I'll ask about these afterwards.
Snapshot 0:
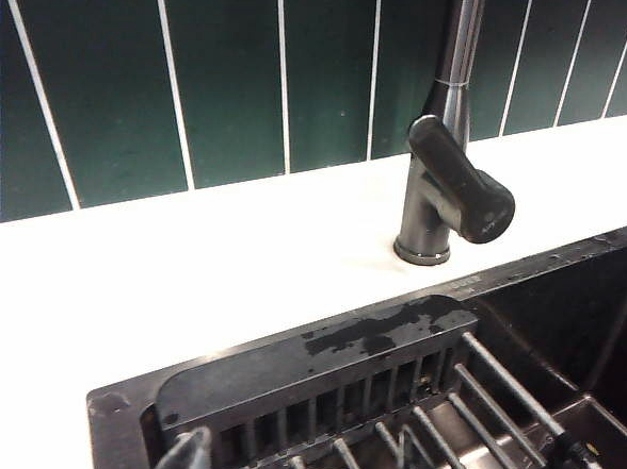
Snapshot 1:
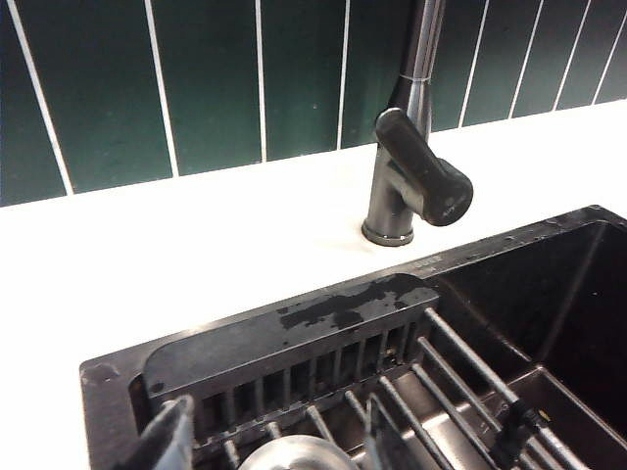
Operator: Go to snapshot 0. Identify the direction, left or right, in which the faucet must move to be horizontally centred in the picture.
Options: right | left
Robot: left
